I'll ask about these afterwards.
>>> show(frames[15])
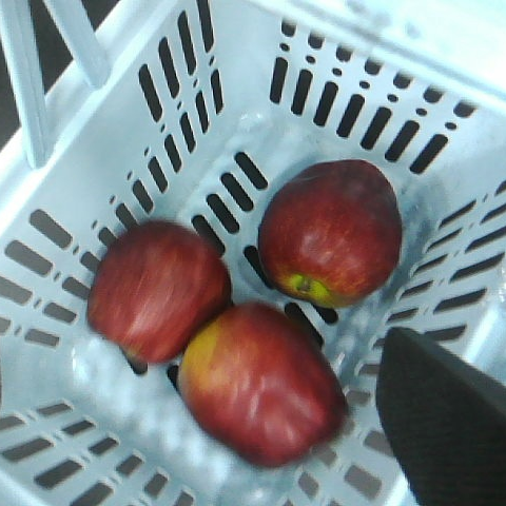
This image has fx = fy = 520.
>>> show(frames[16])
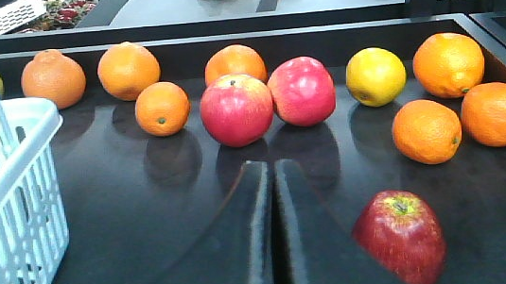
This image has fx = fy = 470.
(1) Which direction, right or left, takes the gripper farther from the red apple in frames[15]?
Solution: Right
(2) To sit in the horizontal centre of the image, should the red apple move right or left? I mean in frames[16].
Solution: Left
